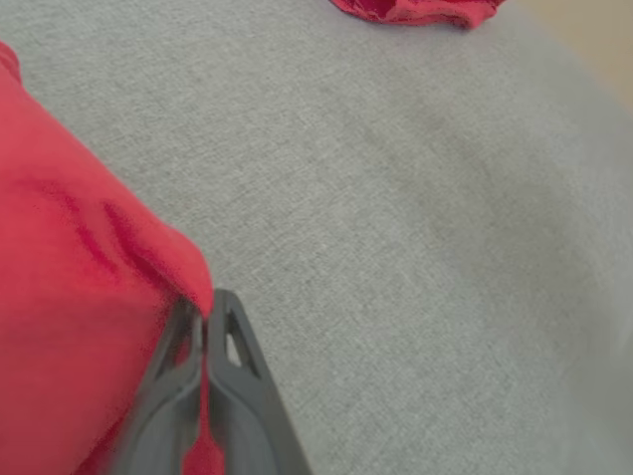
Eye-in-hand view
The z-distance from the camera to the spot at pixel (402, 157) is 9.9 in.
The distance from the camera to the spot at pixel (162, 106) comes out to 7.5 in.
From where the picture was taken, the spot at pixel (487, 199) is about 10.8 in away.
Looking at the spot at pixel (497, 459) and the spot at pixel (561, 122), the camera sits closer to the spot at pixel (497, 459).
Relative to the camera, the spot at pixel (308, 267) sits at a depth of 7.4 in.
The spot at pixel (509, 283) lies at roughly 10.0 in from the camera.
